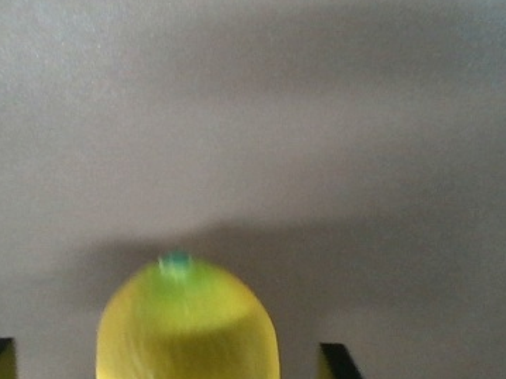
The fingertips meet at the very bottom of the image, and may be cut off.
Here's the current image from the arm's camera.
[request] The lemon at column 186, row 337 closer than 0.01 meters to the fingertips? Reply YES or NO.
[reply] NO
